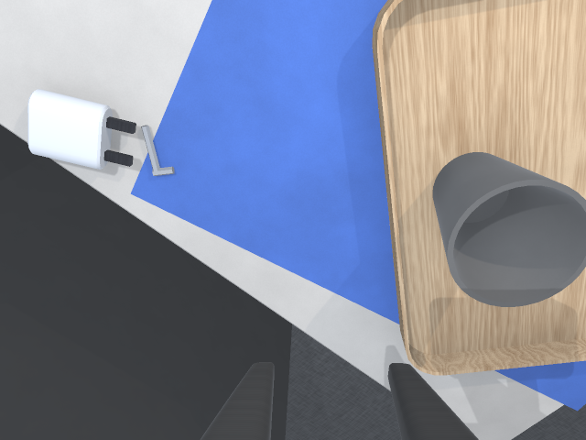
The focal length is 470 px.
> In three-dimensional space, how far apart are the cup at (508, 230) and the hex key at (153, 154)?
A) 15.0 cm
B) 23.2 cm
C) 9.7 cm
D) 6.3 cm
B)
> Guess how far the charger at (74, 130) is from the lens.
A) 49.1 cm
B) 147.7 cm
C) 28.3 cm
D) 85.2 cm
C)
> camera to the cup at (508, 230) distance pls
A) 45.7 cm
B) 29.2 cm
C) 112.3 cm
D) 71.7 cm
B)
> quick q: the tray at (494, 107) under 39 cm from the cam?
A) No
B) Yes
B)
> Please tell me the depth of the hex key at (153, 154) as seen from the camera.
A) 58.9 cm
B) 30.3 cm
B)
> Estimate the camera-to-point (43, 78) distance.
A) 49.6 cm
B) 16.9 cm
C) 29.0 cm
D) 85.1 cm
C)
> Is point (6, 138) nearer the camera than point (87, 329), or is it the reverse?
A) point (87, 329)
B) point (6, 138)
A)
